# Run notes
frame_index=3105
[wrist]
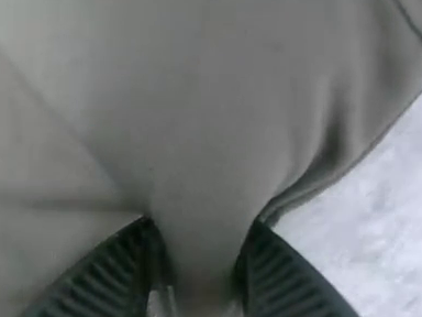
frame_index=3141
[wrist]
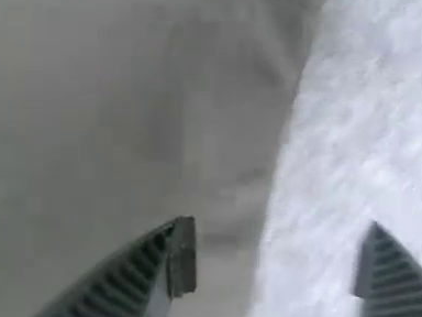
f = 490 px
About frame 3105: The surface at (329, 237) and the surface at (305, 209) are 14 mm apart.
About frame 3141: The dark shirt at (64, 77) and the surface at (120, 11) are 32 mm apart.
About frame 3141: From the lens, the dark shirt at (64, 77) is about 181 mm away.
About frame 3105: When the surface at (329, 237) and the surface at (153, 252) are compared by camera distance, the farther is the surface at (329, 237).
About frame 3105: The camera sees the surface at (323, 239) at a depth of 167 mm.
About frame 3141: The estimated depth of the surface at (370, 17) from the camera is 218 mm.
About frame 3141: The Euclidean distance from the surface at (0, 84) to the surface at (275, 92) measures 105 mm.
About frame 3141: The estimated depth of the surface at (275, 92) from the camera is 208 mm.
